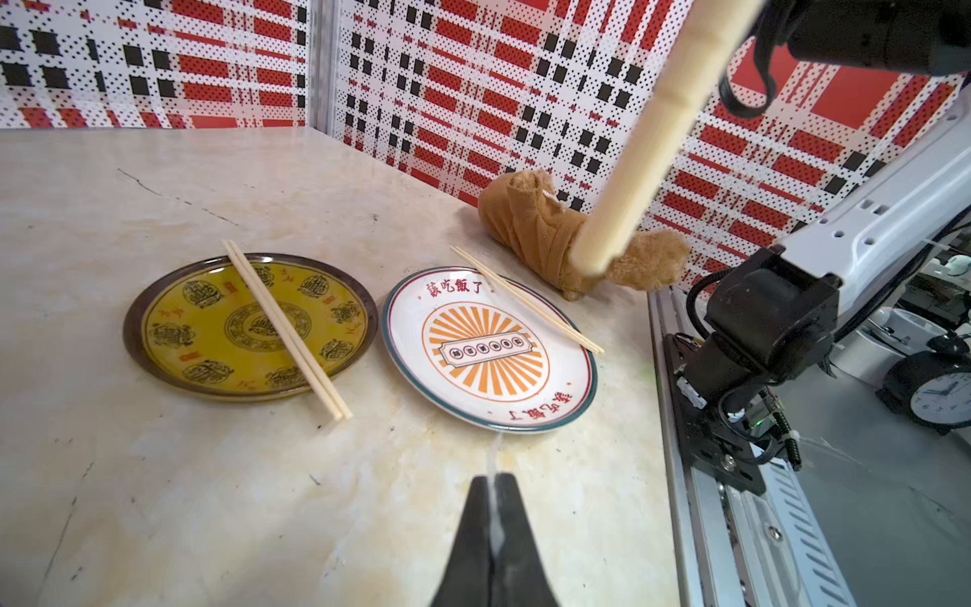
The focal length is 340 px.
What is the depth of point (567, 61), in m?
0.554
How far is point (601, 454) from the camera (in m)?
0.271
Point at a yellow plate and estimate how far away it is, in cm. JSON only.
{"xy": [200, 336], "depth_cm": 23.3}
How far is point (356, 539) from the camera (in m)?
0.174
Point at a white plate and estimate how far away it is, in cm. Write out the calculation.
Position in the image: (480, 355)
Edge pixels: (392, 291), (571, 421)
Span in the image = √((571 - 392)² + (421 - 291)²) = 221 px
Physical span ≈ 18.5 cm
Depth = focal length · physical span / span in the image = 340 · 18.5 / 221 = 28.5 cm
